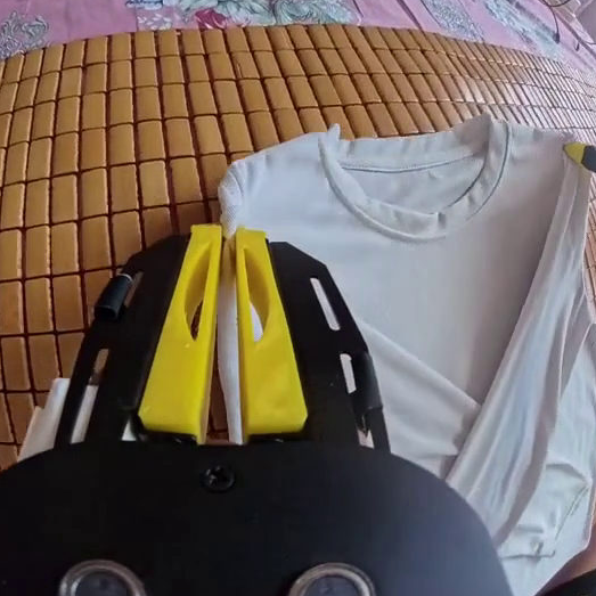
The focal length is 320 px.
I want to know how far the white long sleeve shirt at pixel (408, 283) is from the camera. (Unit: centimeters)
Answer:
24.6
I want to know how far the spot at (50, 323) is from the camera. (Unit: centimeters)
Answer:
16.6
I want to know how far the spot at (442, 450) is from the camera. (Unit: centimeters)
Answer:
24.5
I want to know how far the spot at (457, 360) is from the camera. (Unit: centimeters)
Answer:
25.4
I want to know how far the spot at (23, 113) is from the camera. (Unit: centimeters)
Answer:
16.4
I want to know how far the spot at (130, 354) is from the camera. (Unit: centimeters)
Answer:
7.0
